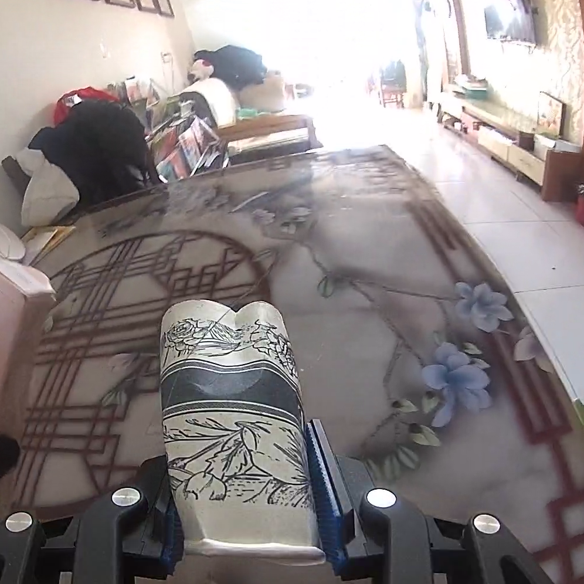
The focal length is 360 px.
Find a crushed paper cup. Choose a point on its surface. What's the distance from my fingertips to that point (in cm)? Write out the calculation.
Where the fingertips would meet: at (255, 441), depth: about 12.9 cm
Crushed paper cup: at (234, 398), depth: about 9.7 cm
Forward = object depth - fingertip depth = 9.7 - 12.9 = -3.2 cm
Right of the fingertips: about -0.6 cm
Down from the fingertips: about -2.1 cm
Straight-line distance = sqrt(forward^2 + right^2 + down^2) = sqrt((-3.2)^2 + (-0.6)^2 + (-2.1)^2) = 3.9 cm
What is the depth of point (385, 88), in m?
3.57
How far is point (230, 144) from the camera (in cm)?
179.1
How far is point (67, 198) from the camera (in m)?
0.70
